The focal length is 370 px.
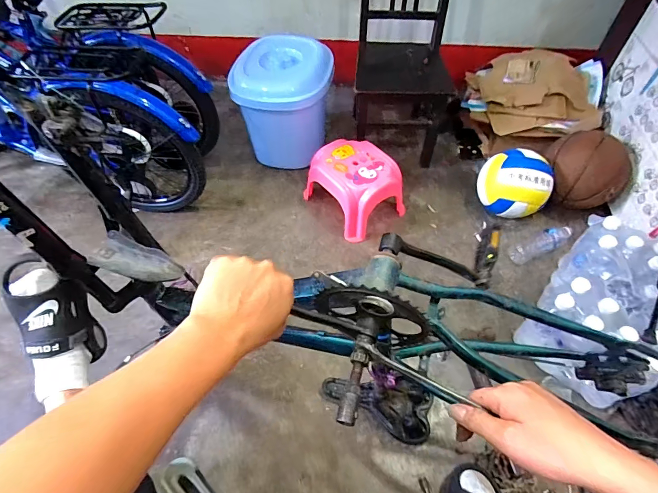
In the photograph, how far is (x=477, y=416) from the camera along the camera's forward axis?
0.36 m

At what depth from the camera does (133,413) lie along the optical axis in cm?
24.2

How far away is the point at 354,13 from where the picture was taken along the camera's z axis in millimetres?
1385

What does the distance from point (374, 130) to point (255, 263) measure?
1.21m

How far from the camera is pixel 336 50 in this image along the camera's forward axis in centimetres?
147.6

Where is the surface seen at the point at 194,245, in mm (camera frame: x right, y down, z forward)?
(-428, -3, 1182)

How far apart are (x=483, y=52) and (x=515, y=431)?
1536 mm

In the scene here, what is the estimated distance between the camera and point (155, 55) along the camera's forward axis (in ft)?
3.36

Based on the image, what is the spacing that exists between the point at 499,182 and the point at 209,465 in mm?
1039

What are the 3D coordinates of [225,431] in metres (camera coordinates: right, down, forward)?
(-0.234, 0.419, 0.840)

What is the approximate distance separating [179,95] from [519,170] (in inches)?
49.42

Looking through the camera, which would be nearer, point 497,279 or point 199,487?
point 199,487

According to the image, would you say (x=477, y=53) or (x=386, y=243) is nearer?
(x=386, y=243)

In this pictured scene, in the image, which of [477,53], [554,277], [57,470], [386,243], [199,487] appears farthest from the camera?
[477,53]

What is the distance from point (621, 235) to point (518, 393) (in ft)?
2.56

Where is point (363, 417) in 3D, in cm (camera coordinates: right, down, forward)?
(7.8, 39.0, 84.5)

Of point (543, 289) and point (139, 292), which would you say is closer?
point (139, 292)

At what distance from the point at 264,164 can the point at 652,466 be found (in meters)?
1.26

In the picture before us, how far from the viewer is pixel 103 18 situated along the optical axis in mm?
1041

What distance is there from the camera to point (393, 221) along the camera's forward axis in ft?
3.87

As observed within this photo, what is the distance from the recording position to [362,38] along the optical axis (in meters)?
1.22

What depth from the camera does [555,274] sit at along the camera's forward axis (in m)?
1.03

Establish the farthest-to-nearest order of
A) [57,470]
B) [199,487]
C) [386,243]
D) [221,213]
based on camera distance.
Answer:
[221,213] → [199,487] → [386,243] → [57,470]
